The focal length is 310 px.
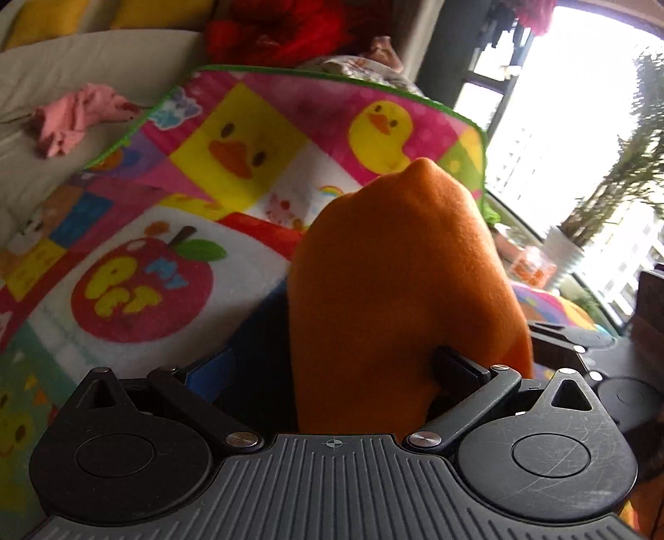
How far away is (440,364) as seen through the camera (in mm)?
120

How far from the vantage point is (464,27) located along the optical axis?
1.65 m

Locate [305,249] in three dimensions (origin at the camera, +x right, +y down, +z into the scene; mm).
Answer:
(-15, -14, 166)

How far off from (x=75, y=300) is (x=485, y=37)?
281.1 cm

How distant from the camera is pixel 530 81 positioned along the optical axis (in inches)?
74.97

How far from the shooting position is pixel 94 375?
0.07m

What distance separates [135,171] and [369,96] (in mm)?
434

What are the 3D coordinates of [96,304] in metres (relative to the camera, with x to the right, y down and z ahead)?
(-0.180, 0.023, 0.186)

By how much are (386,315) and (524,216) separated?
101.90 inches

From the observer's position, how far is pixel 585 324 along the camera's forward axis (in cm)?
40.9

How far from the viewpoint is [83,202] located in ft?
1.13

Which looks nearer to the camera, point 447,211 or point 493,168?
point 447,211

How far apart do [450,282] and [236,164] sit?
19.19 inches

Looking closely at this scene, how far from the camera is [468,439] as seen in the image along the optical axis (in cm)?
6.0

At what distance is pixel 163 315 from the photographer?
0.19 m

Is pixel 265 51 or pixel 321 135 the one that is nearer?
pixel 321 135

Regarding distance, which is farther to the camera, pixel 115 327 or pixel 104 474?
pixel 115 327

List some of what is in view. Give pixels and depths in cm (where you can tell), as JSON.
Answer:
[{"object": "window", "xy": [552, 125]}, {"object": "colourful cartoon-print mat", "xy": [166, 233], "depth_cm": 26.3}, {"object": "soft orange fleece garment", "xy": [399, 291], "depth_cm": 13.7}]
